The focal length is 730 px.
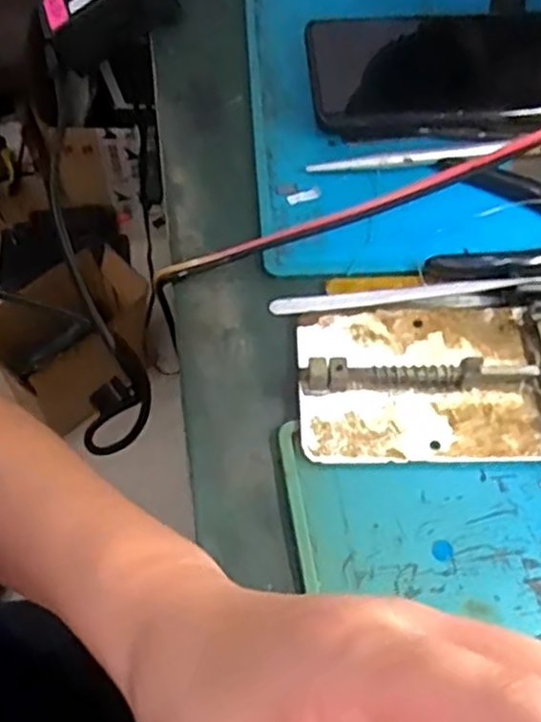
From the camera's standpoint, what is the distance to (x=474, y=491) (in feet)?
0.992

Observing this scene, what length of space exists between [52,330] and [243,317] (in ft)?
2.648

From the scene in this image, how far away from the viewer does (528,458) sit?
1.000ft

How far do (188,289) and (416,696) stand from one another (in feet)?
0.814

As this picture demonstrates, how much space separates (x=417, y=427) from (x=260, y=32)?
0.915ft

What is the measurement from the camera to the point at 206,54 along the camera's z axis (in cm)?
44.7

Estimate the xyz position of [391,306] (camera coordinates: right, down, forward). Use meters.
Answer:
(0.057, -0.025, 0.347)

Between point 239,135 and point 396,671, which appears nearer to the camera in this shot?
point 396,671

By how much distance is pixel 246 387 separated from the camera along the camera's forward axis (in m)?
0.330

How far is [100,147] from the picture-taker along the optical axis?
1.220 meters

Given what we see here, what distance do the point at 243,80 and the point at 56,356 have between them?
0.719 meters

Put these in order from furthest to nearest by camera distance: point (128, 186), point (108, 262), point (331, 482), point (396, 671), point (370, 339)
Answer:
point (128, 186) → point (108, 262) → point (370, 339) → point (331, 482) → point (396, 671)

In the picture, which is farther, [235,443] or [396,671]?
[235,443]

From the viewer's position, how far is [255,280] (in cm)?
35.9

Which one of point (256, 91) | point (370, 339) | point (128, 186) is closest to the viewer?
point (370, 339)

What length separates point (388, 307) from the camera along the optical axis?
0.347 meters

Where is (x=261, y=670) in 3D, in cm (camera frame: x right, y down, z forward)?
(-0.2, 7.2, 16.5)

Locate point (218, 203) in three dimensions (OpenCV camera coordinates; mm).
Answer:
(-26, -81, 382)

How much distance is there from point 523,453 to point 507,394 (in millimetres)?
29

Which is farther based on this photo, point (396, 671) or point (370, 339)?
point (370, 339)

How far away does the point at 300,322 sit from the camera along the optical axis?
0.345 m

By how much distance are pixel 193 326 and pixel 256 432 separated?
0.067m

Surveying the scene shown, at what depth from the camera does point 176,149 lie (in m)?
0.400
